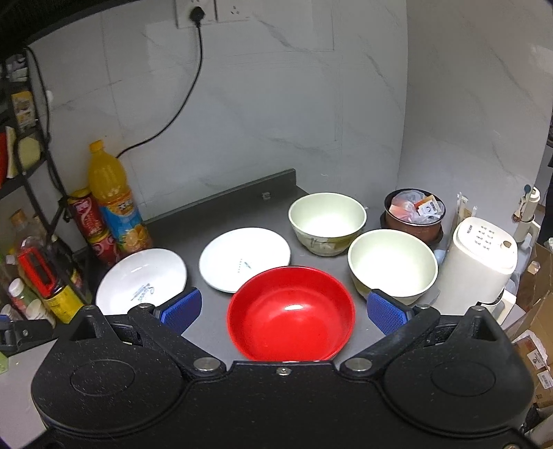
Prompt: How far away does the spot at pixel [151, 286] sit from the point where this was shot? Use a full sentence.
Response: The distance between the lens and the spot at pixel [151, 286] is 17.7 inches.

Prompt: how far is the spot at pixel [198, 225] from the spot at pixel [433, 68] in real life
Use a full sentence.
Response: The segment joining the spot at pixel [433, 68] and the spot at pixel [198, 225] has a length of 36.4 inches.

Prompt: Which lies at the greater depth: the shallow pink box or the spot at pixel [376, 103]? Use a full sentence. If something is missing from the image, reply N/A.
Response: N/A

